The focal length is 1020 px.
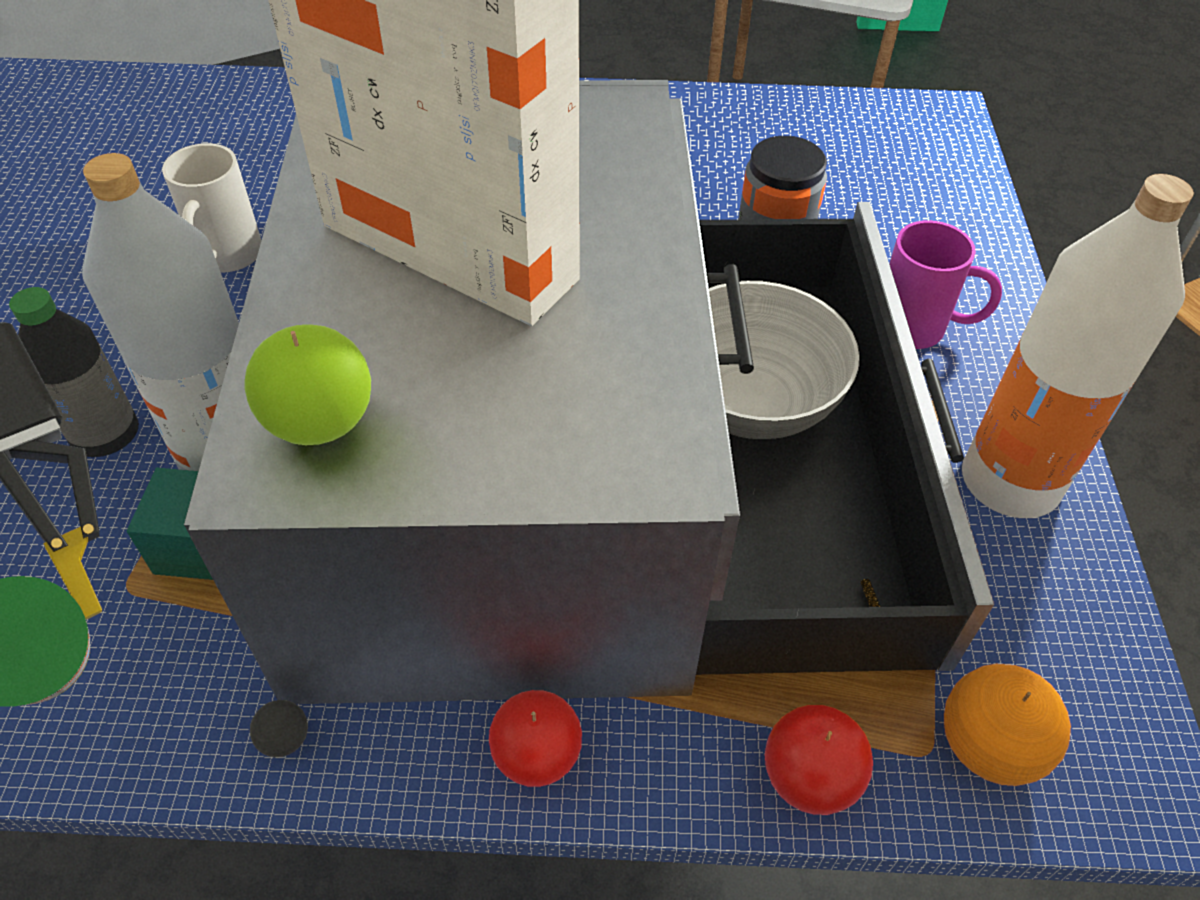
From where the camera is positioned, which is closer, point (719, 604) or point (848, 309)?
point (719, 604)

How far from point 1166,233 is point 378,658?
1.977 feet

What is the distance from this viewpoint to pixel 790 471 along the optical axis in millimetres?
896

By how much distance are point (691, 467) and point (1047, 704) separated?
1.001 ft

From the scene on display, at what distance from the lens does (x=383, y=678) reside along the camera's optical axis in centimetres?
73.7

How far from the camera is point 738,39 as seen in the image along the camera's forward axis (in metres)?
2.758

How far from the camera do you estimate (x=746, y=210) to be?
1.043 meters

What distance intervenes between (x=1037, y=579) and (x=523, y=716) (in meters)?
0.443

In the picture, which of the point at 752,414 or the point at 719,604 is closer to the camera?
the point at 719,604

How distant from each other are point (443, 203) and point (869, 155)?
0.716 m

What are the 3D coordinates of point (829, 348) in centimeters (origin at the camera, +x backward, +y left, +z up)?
(-93.4, -20.9, 9.3)

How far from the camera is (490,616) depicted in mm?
672

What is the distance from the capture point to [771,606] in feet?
2.661

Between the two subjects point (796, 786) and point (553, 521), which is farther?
point (796, 786)

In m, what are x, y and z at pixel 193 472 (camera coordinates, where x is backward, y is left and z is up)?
(-0.822, 0.326, -0.018)

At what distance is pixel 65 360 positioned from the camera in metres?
0.825

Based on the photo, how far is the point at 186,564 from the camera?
2.677ft
